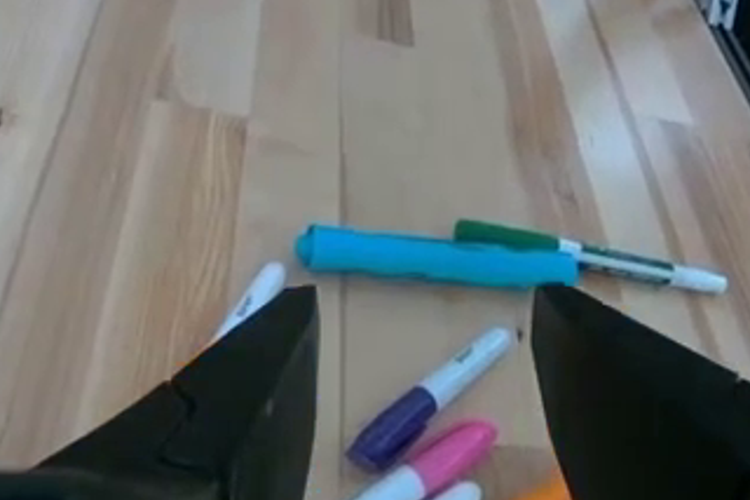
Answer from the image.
To push the pale green marker at (631, 266) out of the shot without it ever being centred, should the camera turn left or right?
left

If the gripper and the pale green marker at (631, 266) were listed in the camera's left-to-right order, would the pale green marker at (631, 266) come first?
no

